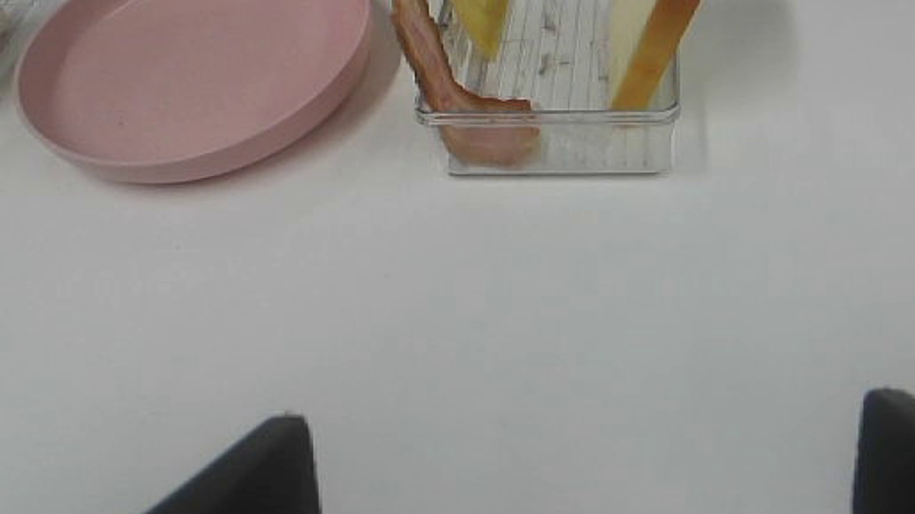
[request] gripper to the bacon strip: go left or go right?
[reply] left
[request] How far ahead of your fingertips is the bacon strip, counting only the way the gripper faces?
[reply] 13.6 inches
